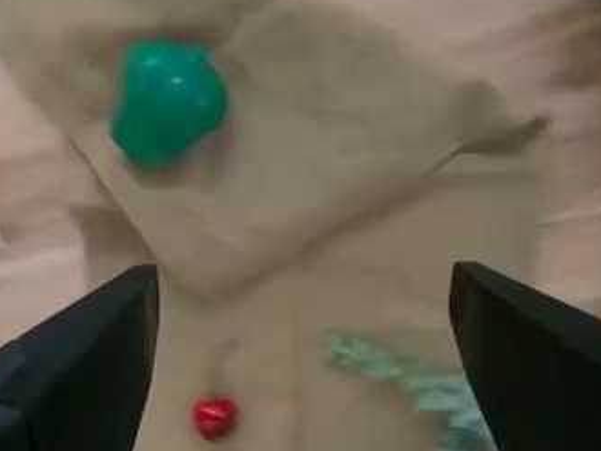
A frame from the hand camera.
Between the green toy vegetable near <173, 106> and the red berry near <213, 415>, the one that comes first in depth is the green toy vegetable.
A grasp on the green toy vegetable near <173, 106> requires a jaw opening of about 4.5 centimetres.
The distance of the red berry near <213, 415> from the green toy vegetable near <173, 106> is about 17.0 centimetres.
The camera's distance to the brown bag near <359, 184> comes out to 27.6 centimetres.
